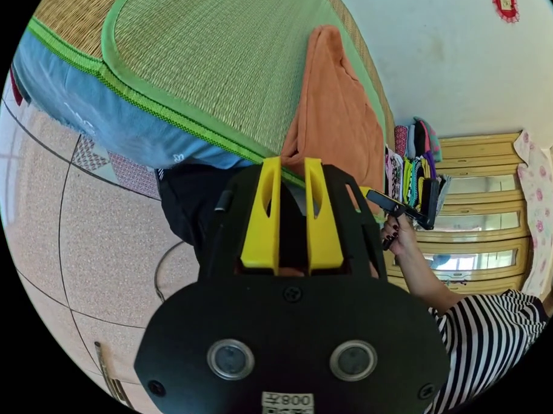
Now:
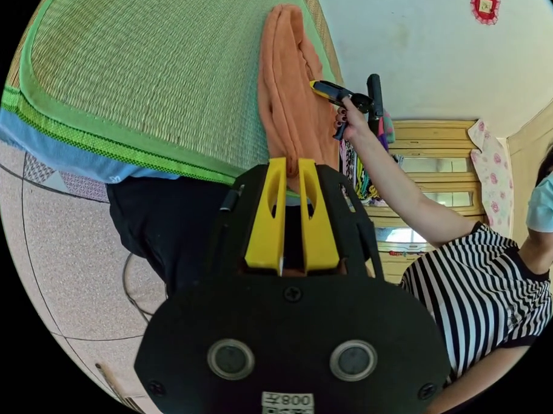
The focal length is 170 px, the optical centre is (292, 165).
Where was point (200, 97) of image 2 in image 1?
[259, 98]
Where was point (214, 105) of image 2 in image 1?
[270, 106]
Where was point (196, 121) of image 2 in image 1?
[255, 116]
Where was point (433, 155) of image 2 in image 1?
[481, 173]
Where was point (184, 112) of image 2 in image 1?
[246, 107]
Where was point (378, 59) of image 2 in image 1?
[419, 74]
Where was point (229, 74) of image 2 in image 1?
[282, 83]
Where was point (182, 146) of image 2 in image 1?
[243, 133]
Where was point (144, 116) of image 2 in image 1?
[214, 104]
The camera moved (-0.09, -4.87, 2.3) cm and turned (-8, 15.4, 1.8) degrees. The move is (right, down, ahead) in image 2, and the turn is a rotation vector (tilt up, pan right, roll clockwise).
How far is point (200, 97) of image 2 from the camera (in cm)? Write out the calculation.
Match in image 1: (259, 98)
Lens distortion: too large to triangulate
Depth ≈ 19.0 cm
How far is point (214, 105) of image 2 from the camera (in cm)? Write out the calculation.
Match in image 1: (270, 106)
Lens distortion: too large to triangulate
Depth ≈ 21.4 cm
